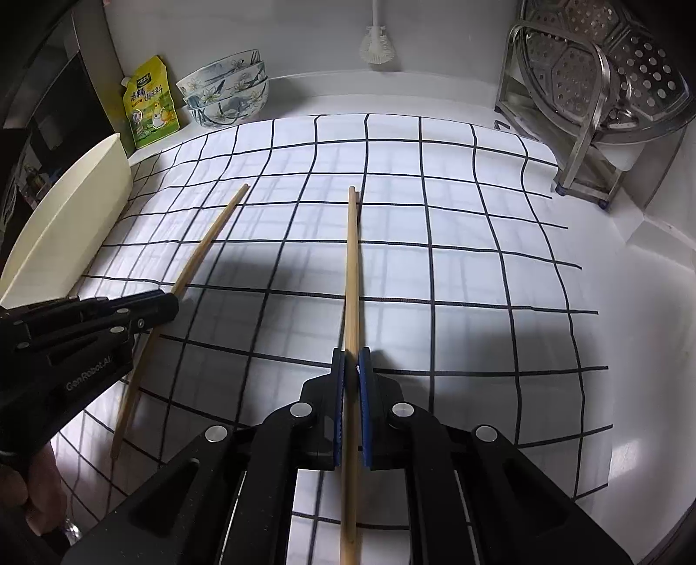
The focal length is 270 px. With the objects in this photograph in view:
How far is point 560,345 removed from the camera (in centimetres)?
11.8

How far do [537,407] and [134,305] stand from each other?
0.222 metres

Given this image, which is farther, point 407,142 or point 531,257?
point 407,142

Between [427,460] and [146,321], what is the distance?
153 mm

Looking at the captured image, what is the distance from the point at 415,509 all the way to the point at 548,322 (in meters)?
0.135

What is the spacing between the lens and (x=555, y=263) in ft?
0.476

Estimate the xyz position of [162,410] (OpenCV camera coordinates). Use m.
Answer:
(-0.110, 0.067, 0.117)

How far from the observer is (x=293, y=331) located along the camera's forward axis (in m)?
0.138

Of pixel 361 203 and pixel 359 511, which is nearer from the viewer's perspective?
pixel 359 511

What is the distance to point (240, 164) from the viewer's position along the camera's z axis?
0.739 feet

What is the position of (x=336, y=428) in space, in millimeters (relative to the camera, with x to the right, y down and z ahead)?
(-4, 40, 73)

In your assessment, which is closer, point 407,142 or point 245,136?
point 407,142

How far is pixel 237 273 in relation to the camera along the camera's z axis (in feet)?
0.527

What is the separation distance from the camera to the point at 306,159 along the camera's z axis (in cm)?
21.7

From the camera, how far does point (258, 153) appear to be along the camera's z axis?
0.227 m

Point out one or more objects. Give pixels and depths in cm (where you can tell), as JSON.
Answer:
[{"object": "chopstick", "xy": [353, 270], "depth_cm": 15.0}, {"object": "perforated steamer tray", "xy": [631, 65]}, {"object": "metal rack", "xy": [579, 126]}]

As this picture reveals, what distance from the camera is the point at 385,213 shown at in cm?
17.6

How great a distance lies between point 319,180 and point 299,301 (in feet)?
0.365
